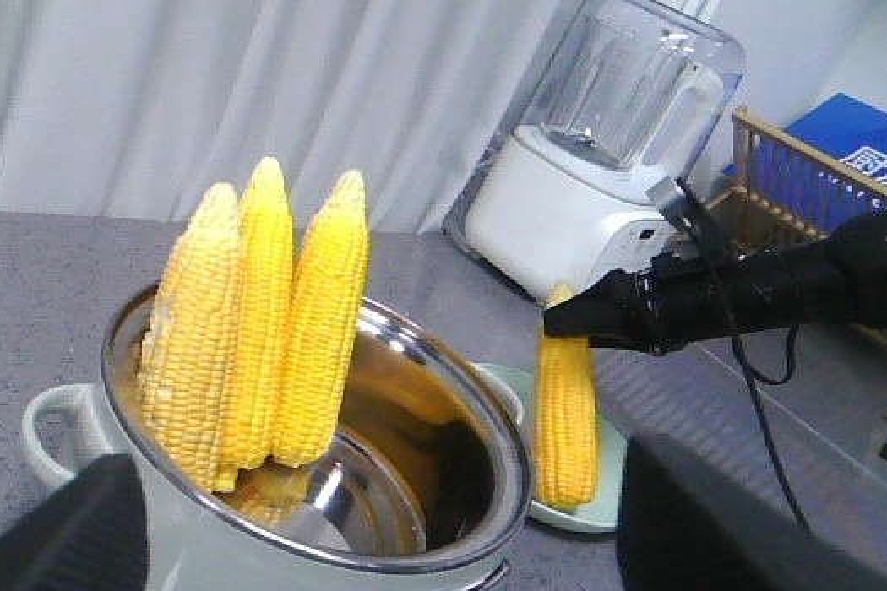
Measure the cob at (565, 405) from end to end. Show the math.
Actual span ≈ 13.1 cm
Edges: (565, 338), (565, 507)
Span in the image = 507 − 338 = 169 px
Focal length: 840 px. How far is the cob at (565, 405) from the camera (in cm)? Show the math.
Depth = focal length × actual span / span in the image = 840 × 13.1 / 169 = 65.1 cm
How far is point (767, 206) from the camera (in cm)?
136.9
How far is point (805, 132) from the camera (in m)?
1.464
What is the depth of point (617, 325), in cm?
63.6
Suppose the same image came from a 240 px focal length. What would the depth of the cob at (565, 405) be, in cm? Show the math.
Depth = focal length × actual span / span in the image = 240 × 13.1 / 169 = 18.6 cm
